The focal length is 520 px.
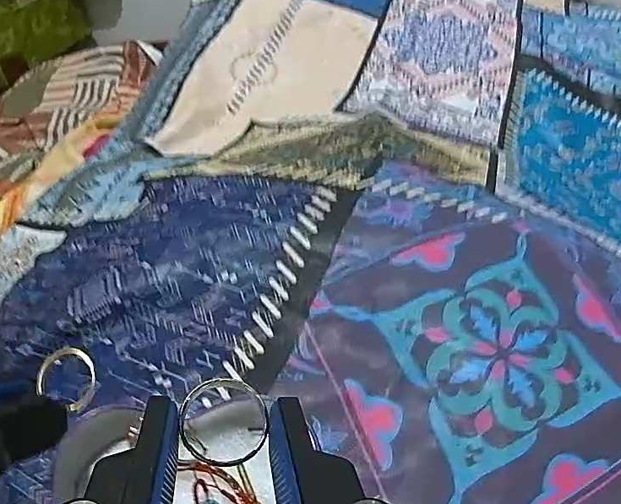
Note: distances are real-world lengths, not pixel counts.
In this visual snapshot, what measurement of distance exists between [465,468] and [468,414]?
0.075 feet

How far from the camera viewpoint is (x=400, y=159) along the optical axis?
13.50 inches

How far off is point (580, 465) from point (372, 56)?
50.1 cm

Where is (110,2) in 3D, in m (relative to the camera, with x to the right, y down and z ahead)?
(-0.645, -0.870, 1.550)

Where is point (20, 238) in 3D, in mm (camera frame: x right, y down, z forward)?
(-233, -14, 377)

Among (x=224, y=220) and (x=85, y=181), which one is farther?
(x=85, y=181)

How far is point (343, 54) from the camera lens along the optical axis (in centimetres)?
57.8

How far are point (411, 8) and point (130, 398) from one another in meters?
0.585

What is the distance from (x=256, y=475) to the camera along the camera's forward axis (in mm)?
179

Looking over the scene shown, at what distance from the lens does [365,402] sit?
220 millimetres

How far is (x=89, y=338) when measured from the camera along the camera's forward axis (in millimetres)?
251

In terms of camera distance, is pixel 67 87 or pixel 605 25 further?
pixel 67 87

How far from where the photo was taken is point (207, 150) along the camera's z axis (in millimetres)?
477

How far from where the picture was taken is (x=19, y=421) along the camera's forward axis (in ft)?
0.397

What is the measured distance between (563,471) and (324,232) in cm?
16.8

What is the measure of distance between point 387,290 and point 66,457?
0.161 m

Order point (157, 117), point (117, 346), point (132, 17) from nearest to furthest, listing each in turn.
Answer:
point (117, 346) < point (157, 117) < point (132, 17)

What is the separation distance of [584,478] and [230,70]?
50.7cm

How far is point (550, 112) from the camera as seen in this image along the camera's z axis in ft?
1.650

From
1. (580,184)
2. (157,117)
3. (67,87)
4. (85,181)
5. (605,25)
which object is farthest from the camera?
(67,87)

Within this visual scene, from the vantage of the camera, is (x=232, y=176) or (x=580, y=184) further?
(x=580, y=184)

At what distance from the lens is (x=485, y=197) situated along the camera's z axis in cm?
30.8

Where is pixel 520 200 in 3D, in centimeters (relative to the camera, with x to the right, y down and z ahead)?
(14.5, -3.6, 33.9)
